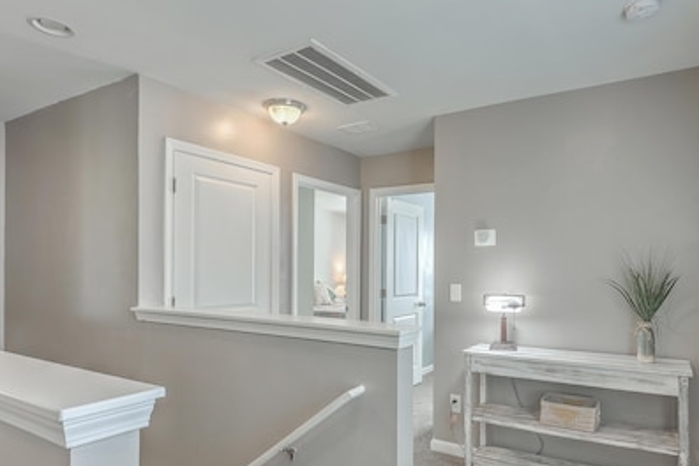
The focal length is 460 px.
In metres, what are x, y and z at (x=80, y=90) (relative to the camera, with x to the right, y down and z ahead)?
(-1.77, -0.93, 3.35)

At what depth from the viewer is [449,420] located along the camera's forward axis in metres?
3.17

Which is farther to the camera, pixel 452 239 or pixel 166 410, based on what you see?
pixel 452 239

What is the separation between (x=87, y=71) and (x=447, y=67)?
84.9 inches

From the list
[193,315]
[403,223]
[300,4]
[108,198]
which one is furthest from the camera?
[403,223]

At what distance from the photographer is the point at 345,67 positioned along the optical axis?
2.70 m

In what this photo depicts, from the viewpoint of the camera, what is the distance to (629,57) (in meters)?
2.40

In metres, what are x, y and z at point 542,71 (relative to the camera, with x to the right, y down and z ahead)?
(1.13, -0.92, 2.62)

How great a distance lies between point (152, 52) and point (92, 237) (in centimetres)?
131

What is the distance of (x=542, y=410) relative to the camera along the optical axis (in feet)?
8.31

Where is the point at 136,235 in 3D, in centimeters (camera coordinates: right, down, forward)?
(-127, 3, 293)

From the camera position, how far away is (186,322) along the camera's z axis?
266cm

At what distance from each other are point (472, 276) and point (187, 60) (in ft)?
7.28

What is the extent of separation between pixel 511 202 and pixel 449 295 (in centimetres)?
80

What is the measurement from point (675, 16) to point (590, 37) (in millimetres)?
356

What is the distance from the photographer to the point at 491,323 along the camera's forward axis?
3.07 meters

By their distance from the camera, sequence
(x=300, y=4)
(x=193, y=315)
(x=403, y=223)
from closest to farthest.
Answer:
1. (x=300, y=4)
2. (x=193, y=315)
3. (x=403, y=223)

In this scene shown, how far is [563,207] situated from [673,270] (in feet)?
2.39

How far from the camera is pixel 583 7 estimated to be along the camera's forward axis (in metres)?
1.99

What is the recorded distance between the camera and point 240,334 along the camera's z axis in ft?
7.87

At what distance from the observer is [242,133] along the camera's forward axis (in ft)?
11.8

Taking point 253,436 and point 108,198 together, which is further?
point 108,198

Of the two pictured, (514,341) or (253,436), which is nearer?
(253,436)
